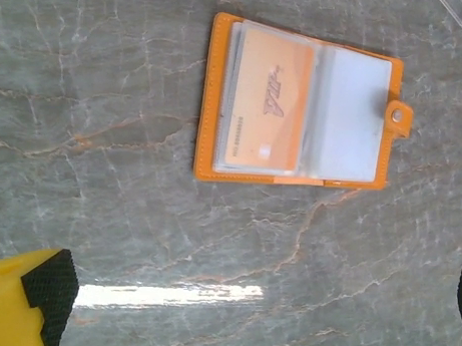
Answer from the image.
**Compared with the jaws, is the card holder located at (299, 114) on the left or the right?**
Right, that's it.

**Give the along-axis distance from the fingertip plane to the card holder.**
Approx. 17.6 cm.

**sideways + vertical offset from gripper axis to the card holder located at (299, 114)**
It's 2.1 cm to the right and 4.0 cm down.

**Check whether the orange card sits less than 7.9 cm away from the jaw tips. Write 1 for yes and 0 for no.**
0

